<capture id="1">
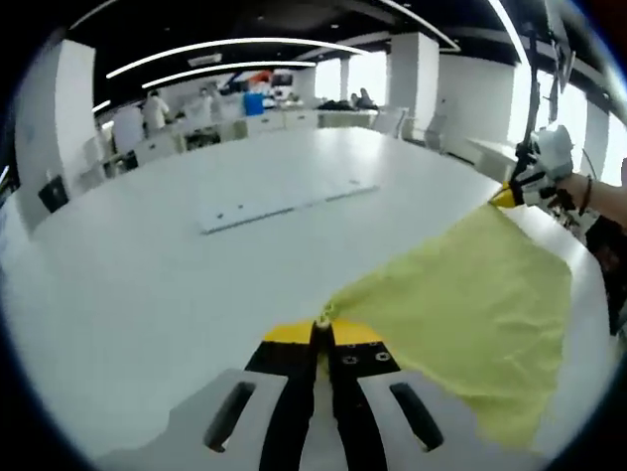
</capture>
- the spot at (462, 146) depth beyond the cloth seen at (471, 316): 3.317 m
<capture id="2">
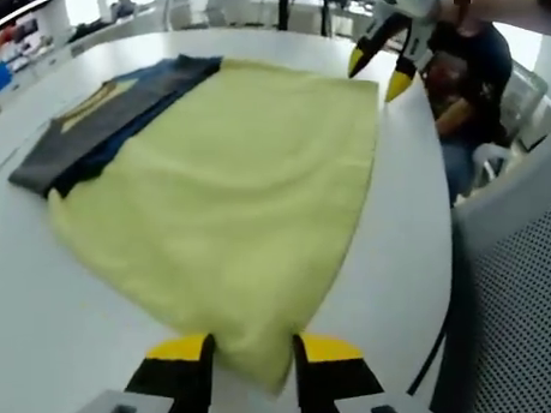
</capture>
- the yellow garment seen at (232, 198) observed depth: 0.172 m
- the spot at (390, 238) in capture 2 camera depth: 0.159 m
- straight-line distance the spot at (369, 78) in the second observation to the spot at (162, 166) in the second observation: 0.330 m
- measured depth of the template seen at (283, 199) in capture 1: 0.308 m
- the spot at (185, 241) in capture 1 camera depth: 0.227 m
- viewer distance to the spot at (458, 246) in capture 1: 0.206 m
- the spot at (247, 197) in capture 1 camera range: 0.315 m
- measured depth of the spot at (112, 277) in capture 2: 0.129 m
